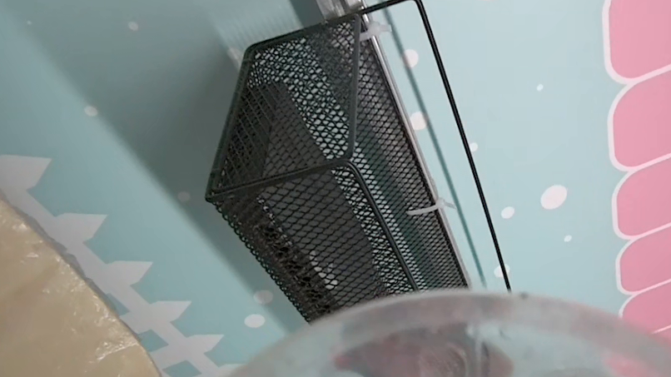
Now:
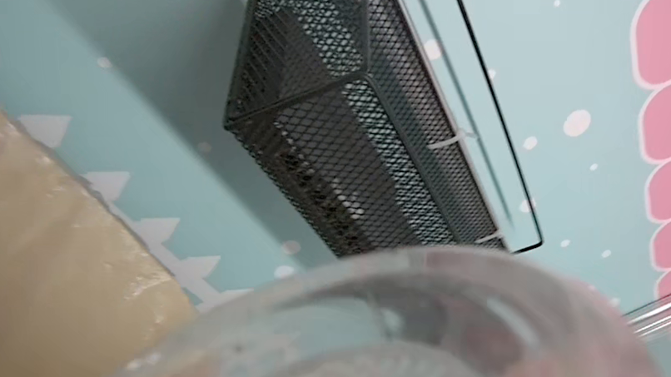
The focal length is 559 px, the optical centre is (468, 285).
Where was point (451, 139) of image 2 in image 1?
[431, 207]
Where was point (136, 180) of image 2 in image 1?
[112, 222]
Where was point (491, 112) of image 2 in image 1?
[470, 182]
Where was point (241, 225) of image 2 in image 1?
[215, 272]
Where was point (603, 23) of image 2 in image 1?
[583, 108]
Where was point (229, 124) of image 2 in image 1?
[211, 196]
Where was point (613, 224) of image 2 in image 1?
[585, 293]
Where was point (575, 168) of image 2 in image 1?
[550, 238]
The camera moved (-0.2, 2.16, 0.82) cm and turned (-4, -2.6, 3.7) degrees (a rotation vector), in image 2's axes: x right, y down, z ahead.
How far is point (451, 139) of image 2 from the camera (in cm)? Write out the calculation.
Same point in image 1: (431, 207)
Lens distortion: small, but non-square pixels can throw off triangulation
Depth ≈ 50.2 cm
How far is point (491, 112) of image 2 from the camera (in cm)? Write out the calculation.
Same point in image 1: (470, 182)
Lens distortion: small, but non-square pixels can throw off triangulation
Depth ≈ 55.7 cm
